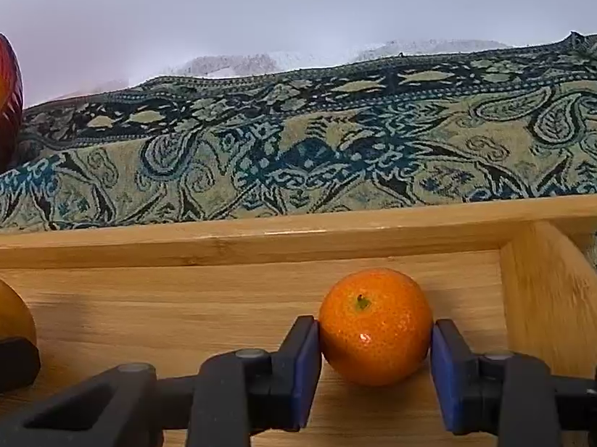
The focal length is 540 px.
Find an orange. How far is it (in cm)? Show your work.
Pixel: (376, 314)
Endpoints: (371, 270), (380, 385)
Size in pixels = √((380 − 371)² + (385 − 270)²) = 115 px
True size ≈ 3.2 cm
Depth = focal length × true size / size in pixels = 540 × 3.2 / 115 = 15.0 cm
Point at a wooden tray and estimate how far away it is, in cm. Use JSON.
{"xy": [170, 298], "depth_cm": 21.7}
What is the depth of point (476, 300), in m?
0.19
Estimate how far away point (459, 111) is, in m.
0.33
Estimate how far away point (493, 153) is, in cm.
28.1
